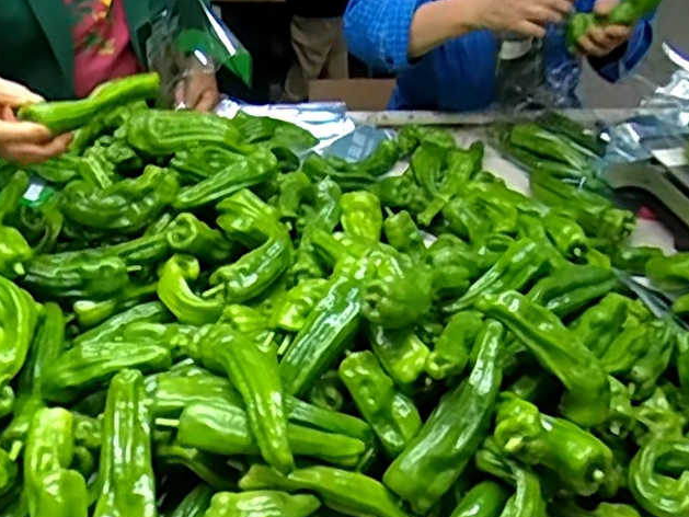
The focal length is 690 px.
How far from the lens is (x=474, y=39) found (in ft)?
3.722

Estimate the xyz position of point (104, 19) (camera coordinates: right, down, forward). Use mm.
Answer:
(-338, -338, 972)

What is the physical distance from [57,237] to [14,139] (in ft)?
0.633

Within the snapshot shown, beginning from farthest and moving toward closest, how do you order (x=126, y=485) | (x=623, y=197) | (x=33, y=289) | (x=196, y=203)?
1. (x=623, y=197)
2. (x=196, y=203)
3. (x=33, y=289)
4. (x=126, y=485)

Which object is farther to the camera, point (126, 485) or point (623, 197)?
point (623, 197)

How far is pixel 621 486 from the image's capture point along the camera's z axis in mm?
586

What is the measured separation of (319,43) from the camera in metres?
2.770

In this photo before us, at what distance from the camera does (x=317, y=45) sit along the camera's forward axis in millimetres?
2776

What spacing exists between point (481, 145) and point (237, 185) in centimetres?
49.9

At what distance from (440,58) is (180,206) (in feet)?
1.954

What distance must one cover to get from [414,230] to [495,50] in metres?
0.430

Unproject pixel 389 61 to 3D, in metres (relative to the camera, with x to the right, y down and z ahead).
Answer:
(0.068, -0.296, 1.041)

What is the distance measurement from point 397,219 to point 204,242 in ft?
0.862

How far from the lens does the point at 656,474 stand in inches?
22.40

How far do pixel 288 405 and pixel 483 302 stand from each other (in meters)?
0.186

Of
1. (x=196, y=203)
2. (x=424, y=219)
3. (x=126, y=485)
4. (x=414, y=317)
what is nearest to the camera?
(x=126, y=485)

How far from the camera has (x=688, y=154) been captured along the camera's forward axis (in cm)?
94.9

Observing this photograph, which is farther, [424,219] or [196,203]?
[424,219]

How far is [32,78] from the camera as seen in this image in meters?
0.947

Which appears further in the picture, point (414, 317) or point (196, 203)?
point (196, 203)

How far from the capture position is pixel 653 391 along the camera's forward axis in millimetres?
650

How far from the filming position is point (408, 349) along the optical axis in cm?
57.8

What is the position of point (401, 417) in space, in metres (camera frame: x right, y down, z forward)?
(0.047, 0.131, 0.566)
